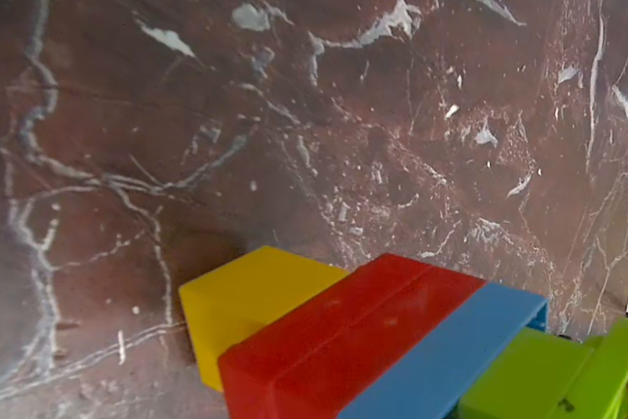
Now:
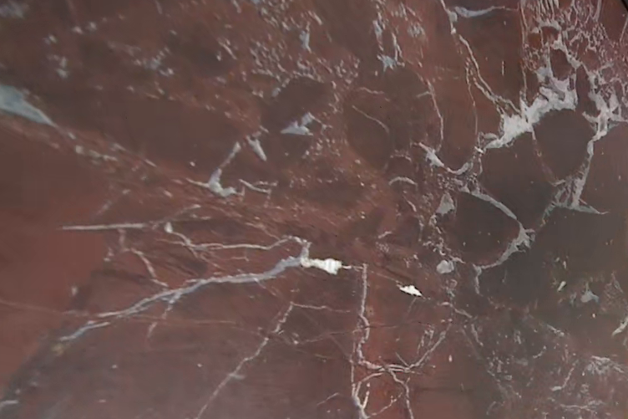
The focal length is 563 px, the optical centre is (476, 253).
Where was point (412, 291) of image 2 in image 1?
[174, 43]
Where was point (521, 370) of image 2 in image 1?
[378, 222]
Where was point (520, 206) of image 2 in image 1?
out of view
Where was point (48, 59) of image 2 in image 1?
out of view
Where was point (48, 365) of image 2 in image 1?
out of view
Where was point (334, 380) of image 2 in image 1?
out of view
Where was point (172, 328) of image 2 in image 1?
out of view
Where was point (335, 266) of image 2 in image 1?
out of view
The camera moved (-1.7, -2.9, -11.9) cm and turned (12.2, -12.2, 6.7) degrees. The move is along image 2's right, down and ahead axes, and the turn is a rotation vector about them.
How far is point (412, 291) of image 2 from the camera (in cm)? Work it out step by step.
Same point in image 1: (174, 43)
Lens distortion: small, but non-square pixels can throw off triangulation
Depth by eye ≈ 29.1 cm
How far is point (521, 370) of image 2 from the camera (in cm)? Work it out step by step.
Same point in image 1: (378, 222)
Lens distortion: small, but non-square pixels can throw off triangulation
Depth by eye ≈ 36.2 cm
